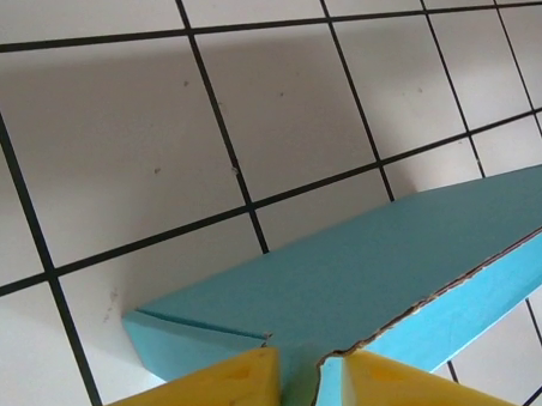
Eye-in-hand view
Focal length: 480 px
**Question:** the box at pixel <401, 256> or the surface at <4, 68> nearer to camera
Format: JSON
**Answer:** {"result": "box at pixel <401, 256>"}

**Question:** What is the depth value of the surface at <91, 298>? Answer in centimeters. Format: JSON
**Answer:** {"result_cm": 21.1}

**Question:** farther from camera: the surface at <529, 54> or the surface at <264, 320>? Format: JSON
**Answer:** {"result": "surface at <529, 54>"}

